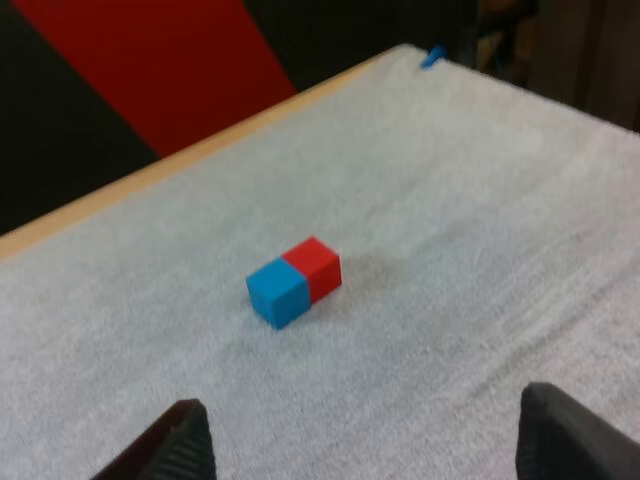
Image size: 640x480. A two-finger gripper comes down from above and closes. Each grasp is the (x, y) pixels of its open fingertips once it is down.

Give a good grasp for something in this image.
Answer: [[249, 311], [345, 276]]

